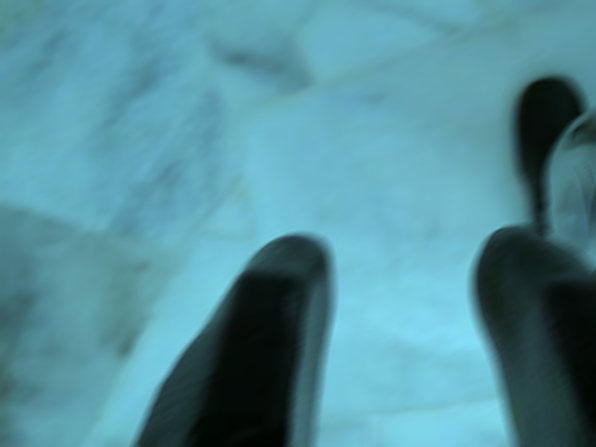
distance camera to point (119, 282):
29.6 in
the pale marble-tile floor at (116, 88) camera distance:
27.9 in
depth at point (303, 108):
25.9 in
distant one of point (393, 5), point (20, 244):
point (20, 244)
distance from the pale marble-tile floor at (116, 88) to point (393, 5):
13.2 in
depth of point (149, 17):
26.9 in
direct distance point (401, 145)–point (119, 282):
15.2 in
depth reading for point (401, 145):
25.1 in
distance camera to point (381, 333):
26.8 in
